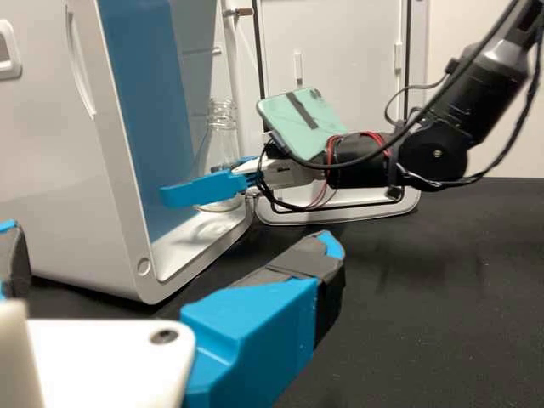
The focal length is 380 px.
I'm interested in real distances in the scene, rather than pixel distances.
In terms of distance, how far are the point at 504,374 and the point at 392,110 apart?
1.244 ft

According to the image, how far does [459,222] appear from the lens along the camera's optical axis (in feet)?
1.86

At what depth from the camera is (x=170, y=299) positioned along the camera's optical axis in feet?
1.47

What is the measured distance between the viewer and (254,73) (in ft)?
1.77

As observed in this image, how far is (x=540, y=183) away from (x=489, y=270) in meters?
0.35

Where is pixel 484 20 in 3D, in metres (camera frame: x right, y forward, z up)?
(0.378, 0.681, 0.325)

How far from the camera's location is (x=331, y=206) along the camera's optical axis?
0.61m

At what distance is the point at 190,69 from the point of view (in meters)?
0.55

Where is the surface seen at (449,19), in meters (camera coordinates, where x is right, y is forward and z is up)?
(0.320, 0.689, 0.332)

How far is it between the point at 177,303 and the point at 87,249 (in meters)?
0.11

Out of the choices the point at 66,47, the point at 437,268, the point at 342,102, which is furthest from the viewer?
the point at 342,102

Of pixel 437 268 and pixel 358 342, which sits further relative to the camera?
pixel 437 268

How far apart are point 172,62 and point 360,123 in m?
0.29

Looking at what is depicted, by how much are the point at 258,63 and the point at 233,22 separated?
2.41 inches

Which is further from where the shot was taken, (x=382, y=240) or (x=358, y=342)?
(x=382, y=240)

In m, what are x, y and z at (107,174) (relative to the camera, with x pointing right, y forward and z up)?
(-0.151, 0.355, 0.028)

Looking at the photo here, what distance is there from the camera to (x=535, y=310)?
367 millimetres

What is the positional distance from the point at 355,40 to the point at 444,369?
1.400 ft

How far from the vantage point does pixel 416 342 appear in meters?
0.34

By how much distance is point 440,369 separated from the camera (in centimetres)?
31.1

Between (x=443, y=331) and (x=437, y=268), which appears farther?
(x=437, y=268)

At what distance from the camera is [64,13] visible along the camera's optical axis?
314 mm

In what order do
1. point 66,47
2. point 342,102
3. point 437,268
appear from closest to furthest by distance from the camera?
1. point 66,47
2. point 437,268
3. point 342,102
